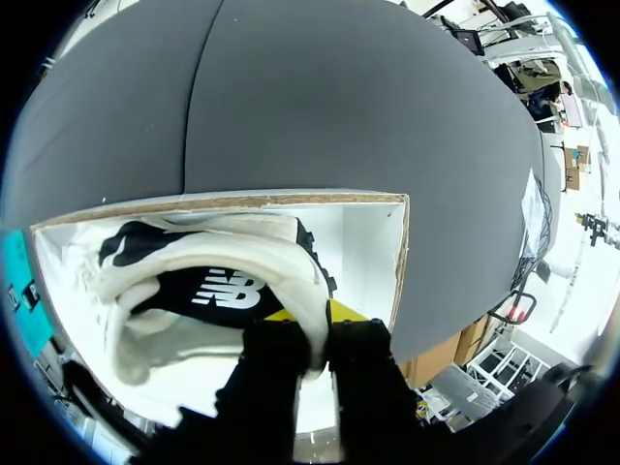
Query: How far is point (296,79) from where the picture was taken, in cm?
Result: about 17.9 centimetres
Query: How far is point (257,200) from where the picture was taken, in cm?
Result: about 10.1 centimetres
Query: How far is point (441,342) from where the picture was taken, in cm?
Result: about 34.8 centimetres
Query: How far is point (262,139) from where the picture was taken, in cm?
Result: about 18.6 centimetres
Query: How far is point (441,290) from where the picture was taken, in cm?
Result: about 29.8 centimetres
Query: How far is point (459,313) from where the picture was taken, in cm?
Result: about 34.2 centimetres
